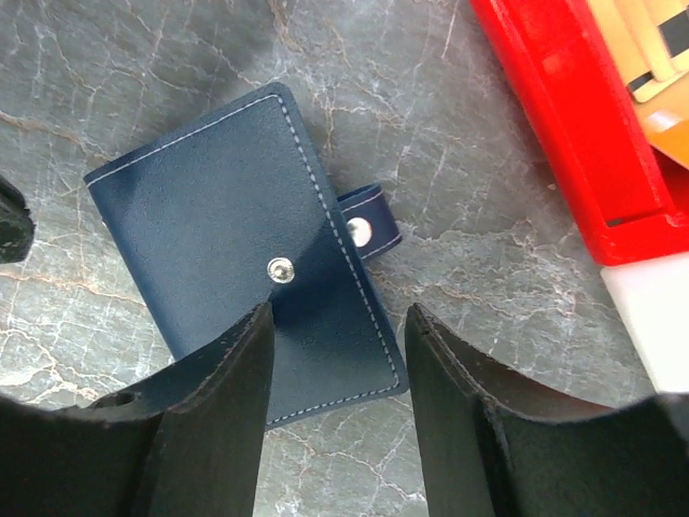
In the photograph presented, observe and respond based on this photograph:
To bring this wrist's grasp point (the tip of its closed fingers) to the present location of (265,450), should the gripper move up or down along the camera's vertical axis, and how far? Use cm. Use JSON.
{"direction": "down", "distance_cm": 5.9}

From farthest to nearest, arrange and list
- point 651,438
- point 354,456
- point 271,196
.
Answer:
point 354,456
point 271,196
point 651,438

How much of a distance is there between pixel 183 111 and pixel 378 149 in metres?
0.072

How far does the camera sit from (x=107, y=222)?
15.3cm

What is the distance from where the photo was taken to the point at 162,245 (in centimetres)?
15.1

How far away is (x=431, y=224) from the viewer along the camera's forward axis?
183mm

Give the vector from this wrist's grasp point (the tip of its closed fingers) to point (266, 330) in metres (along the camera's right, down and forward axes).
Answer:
(-0.020, 0.003, -0.021)

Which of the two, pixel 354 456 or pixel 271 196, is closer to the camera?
pixel 271 196

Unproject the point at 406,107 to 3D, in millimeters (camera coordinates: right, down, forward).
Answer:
(24, -58, 177)

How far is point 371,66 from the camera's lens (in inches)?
6.84

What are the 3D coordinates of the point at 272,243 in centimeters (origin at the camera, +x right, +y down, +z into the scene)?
(-2.2, -0.5, 14.6)

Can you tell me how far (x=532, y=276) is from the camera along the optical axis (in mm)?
191

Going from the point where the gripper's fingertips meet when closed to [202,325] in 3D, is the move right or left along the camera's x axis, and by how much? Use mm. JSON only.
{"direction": "left", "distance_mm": 46}

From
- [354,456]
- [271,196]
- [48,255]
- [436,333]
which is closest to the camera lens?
[436,333]

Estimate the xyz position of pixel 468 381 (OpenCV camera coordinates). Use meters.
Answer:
(0.023, 0.022, 0.085)

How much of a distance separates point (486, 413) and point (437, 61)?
148 millimetres

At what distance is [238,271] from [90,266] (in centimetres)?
6.1

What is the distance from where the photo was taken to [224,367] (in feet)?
0.301

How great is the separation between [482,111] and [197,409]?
0.514 ft

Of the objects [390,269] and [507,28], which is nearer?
[507,28]

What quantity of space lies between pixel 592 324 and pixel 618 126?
9.0cm

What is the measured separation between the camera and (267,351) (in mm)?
131

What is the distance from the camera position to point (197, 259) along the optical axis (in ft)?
0.495

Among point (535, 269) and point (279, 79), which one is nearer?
point (279, 79)

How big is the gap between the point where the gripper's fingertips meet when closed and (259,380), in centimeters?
3.9

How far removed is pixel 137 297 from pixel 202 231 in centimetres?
4.5

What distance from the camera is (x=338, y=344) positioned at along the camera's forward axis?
15.1cm
